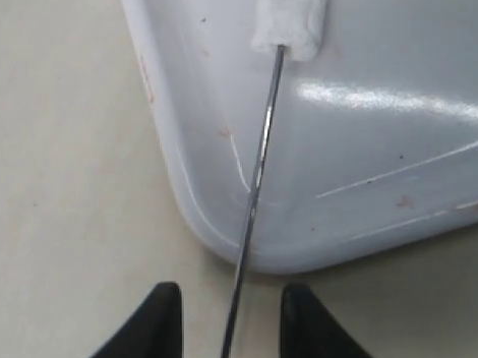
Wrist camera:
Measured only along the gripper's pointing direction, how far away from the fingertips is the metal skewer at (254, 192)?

About 0.037 meters along the axis.

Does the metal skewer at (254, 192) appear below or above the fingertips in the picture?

In the picture, the metal skewer at (254, 192) is above the fingertips.

